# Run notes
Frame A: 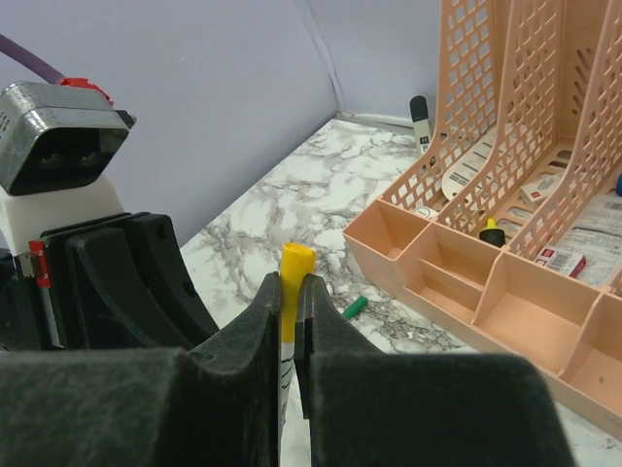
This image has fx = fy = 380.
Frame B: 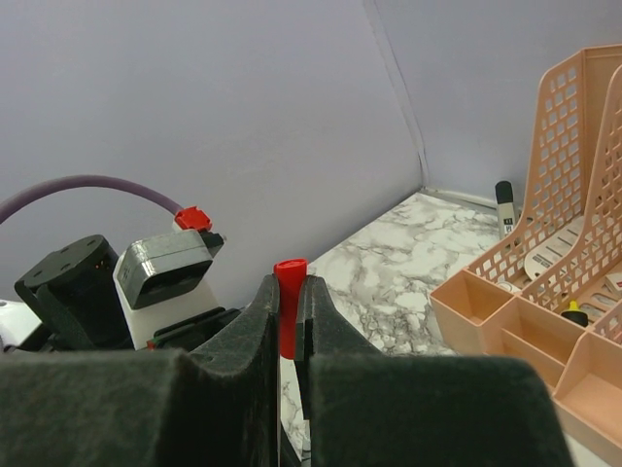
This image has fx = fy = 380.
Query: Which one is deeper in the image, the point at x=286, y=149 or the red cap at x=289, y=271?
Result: point at x=286, y=149
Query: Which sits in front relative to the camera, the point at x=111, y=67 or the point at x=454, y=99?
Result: point at x=111, y=67
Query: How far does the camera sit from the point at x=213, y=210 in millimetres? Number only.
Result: 734
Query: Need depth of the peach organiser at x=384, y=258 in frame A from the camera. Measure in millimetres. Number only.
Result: 398
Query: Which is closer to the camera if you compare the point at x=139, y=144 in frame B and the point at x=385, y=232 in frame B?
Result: point at x=139, y=144 in frame B
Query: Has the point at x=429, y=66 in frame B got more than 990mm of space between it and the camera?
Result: no
